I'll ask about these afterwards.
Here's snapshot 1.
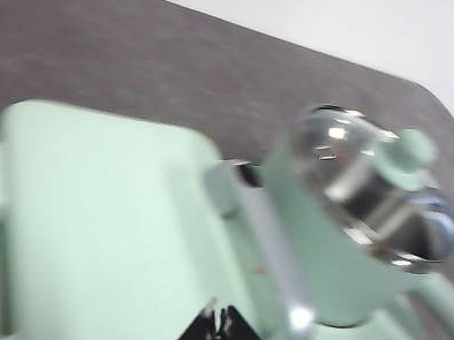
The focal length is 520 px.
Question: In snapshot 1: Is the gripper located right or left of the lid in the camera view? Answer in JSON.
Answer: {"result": "left"}

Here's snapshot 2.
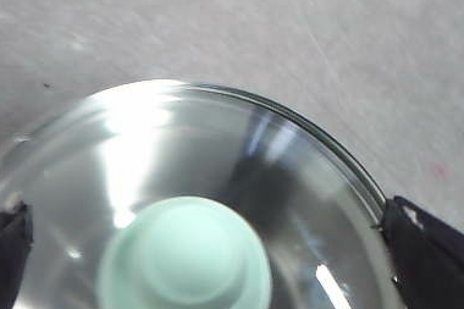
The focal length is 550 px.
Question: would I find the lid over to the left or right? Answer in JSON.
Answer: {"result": "left"}

